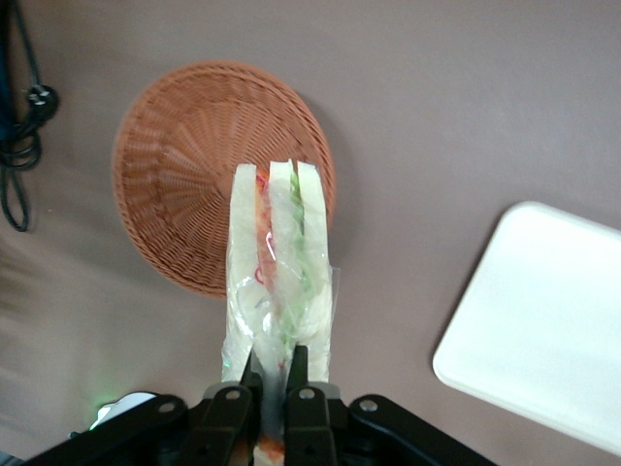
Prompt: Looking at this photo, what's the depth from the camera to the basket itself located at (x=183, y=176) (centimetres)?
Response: 51.6 centimetres

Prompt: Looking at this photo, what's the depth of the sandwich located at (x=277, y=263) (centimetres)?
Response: 15.9 centimetres

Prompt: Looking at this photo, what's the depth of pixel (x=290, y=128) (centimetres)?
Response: 47.4 centimetres

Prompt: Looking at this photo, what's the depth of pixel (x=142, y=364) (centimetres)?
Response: 61.9 centimetres

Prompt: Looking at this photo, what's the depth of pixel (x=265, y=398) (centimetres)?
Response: 13.2 centimetres

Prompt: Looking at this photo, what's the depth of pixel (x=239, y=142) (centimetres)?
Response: 48.9 centimetres

